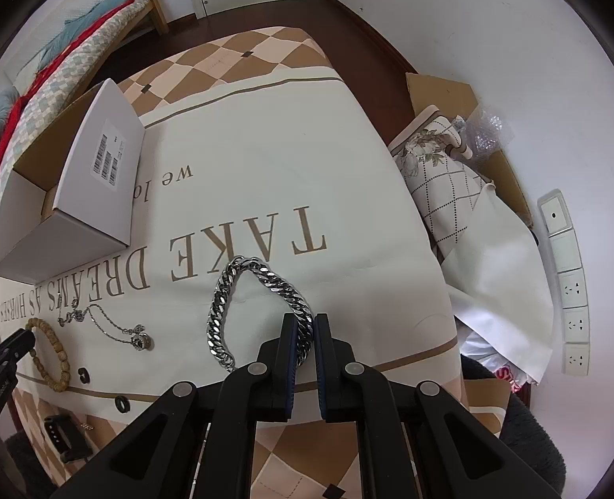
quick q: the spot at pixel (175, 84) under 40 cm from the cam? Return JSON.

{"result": true}

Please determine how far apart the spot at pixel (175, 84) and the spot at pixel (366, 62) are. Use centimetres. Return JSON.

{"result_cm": 100.2}

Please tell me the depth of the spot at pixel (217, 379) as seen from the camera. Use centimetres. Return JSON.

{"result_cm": 11.9}

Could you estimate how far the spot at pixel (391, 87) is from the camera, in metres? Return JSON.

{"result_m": 0.778}

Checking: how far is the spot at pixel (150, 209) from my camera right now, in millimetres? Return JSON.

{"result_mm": 147}

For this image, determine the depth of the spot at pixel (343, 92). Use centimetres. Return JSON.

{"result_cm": 17.4}

